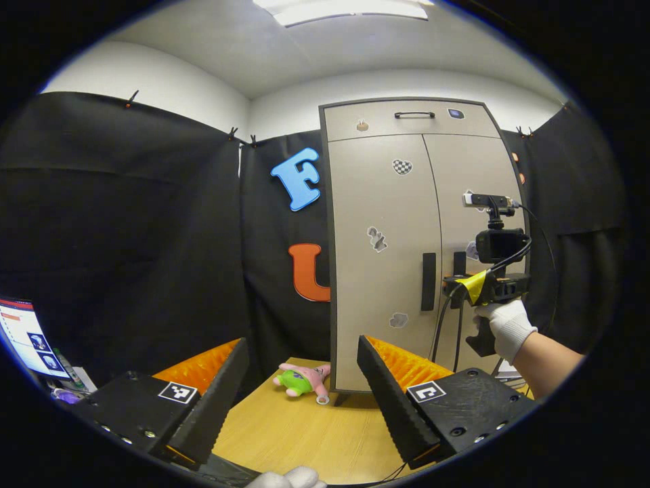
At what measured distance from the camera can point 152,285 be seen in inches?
23.41

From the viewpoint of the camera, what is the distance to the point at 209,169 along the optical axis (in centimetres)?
85.1

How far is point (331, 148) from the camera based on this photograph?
50.4 cm

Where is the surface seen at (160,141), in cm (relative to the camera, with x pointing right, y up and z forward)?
(-66.4, 48.8, 60.7)

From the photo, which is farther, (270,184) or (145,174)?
(270,184)

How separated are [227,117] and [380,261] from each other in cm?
167.4

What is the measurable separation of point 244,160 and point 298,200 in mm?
417

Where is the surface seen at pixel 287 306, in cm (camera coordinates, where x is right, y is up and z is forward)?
(-18.6, -35.9, 103.7)

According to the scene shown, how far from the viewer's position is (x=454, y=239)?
1.451 feet

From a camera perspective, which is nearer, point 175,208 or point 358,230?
point 358,230

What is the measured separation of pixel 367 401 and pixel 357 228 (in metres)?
0.652

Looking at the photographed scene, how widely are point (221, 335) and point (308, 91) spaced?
1.975 m

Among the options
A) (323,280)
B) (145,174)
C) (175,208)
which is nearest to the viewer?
(145,174)

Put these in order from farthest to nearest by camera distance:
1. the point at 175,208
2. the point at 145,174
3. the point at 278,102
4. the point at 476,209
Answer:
the point at 278,102 > the point at 175,208 > the point at 145,174 > the point at 476,209

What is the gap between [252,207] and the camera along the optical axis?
41.62 inches

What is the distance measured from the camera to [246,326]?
97.1 cm

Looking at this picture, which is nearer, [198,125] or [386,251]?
[386,251]

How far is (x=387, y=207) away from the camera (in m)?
0.476

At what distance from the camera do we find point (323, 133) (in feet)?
1.678

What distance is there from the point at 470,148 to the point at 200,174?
1.016 metres

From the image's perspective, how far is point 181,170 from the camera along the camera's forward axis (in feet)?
2.366

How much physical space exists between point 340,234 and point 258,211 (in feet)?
2.258

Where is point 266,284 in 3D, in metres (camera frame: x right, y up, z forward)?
(-0.294, -0.232, 1.048)
